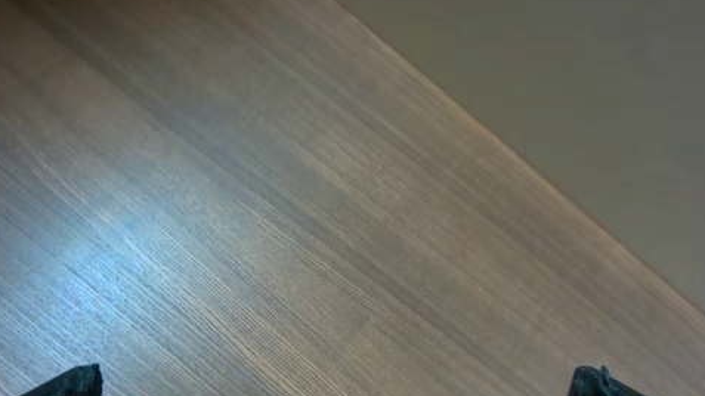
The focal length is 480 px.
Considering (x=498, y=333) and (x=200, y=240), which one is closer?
(x=200, y=240)

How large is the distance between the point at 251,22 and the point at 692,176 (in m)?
0.477

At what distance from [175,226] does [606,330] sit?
1.463 feet

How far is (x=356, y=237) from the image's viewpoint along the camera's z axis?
460 millimetres

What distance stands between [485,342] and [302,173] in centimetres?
23.9

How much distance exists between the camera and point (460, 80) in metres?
0.559

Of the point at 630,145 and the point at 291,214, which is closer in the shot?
the point at 291,214

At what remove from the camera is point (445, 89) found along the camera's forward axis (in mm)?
580

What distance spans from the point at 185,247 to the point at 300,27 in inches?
11.71

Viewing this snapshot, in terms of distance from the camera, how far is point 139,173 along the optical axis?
42.0 centimetres

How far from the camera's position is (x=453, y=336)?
1.461ft

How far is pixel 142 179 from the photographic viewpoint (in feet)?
1.372

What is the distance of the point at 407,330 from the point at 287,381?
0.119m

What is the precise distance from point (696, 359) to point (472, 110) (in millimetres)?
371

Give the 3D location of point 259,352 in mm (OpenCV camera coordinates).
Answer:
(-76, 126, 383)

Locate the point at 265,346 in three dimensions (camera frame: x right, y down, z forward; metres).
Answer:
(-0.072, 0.122, 0.387)

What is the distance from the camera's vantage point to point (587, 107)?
48.7 cm

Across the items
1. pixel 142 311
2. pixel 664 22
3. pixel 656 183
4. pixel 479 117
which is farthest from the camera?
pixel 479 117

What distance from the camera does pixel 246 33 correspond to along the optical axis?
53.2 cm

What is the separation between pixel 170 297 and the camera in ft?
1.248

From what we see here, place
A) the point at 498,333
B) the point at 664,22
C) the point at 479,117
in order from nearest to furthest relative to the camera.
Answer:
the point at 664,22, the point at 498,333, the point at 479,117

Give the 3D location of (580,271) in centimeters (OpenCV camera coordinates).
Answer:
(24.9, 8.1, 52.8)

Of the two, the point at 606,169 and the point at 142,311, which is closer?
the point at 142,311
